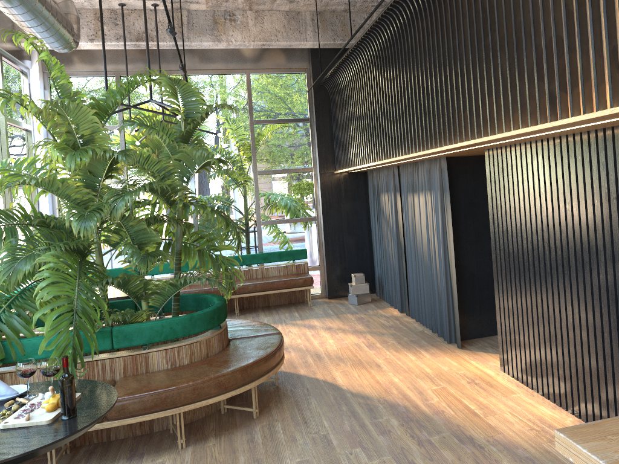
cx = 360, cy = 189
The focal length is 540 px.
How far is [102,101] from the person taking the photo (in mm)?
5223

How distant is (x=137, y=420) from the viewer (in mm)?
3644

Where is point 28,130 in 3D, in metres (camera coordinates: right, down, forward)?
(-4.66, -0.82, 7.52)

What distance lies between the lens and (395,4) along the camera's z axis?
5081mm

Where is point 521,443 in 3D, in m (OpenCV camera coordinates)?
(1.07, 1.68, 3.54)

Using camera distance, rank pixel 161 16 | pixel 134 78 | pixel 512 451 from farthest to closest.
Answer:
pixel 161 16 > pixel 134 78 > pixel 512 451

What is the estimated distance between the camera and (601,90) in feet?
8.79

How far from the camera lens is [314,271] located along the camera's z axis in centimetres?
885

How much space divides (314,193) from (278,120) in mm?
1316

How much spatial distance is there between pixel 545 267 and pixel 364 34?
11.0 ft

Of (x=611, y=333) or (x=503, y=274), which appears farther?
(x=503, y=274)

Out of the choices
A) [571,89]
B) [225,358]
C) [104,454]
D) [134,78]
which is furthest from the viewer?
[134,78]

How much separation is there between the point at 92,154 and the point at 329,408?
9.16 ft

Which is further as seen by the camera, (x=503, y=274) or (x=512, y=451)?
(x=503, y=274)

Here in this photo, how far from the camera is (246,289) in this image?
791 cm

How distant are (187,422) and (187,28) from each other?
539 cm

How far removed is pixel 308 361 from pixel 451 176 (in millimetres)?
2489

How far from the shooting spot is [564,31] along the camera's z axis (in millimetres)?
2989

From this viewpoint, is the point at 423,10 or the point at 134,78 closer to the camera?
the point at 423,10

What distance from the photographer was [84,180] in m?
4.57

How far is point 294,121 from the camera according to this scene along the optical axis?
8.74m

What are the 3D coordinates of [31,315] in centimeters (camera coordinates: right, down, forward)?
(-263, 101, 429)

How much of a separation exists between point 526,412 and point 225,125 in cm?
625
